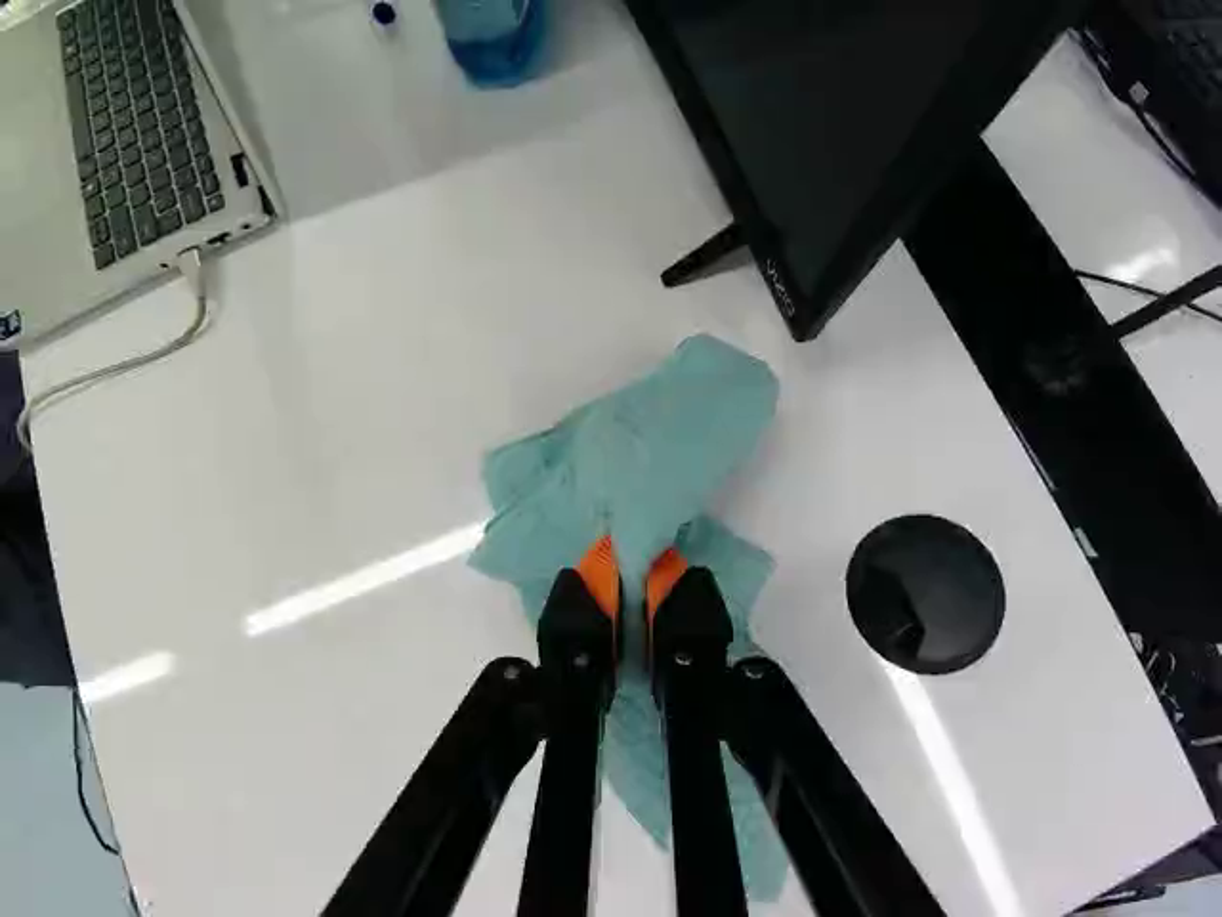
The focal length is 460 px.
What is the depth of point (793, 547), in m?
0.27
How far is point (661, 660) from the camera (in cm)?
13.0
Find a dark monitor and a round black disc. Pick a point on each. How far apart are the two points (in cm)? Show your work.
Dark monitor: at (858, 132), depth ≈ 15.2 cm
Round black disc: at (927, 593), depth ≈ 26.2 cm
Difference across the image ≈ 20.5 cm
Depth difference = 26.2 − 15.2 = 11.0 cm
Total distance = √(difference across the image² + depth difference²) = √(20.5² + 11.0²) = 23.3 cm
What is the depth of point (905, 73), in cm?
12.6
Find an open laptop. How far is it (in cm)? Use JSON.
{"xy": [144, 144], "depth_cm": 31.3}
